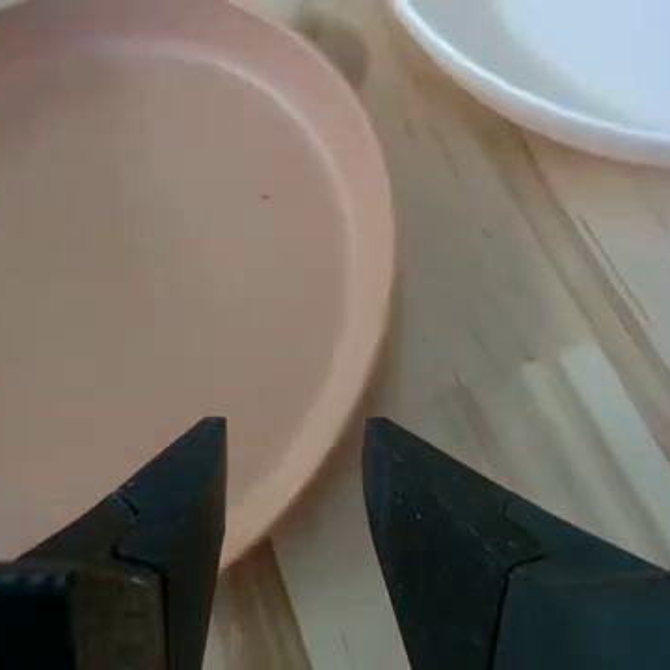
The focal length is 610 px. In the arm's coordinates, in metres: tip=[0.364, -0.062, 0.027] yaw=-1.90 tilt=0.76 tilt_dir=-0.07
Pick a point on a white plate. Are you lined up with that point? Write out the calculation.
White plate: at (663, 82)
Where the gripper would land, going straight down: (327, 475)
Error right in the image ≈ 0.094 m
Error up in the image ≈ 0.097 m
Image right, in the arm's axes = (cos(yaw), sin(yaw)) = (cos(-1.90), sin(-1.90)) = (-0.323, -0.946)
Image up, in the arm's axes = (-sin(yaw), cos(yaw)) = (0.946, -0.323)
Move = error right × image right + error up × image up = 0.094 × (-0.323, -0.946) + 0.097 × (0.946, -0.323) = (0.061, -0.120) m
Goal = tip + move = (0.364, -0.062) + (0.061, -0.120) = (0.425, -0.182) m
Length of the move = √(0.061² + (-0.120)²) = 0.135 m
Lined up (within 0.02 m)? 0.135 ≥ 0.02, so no
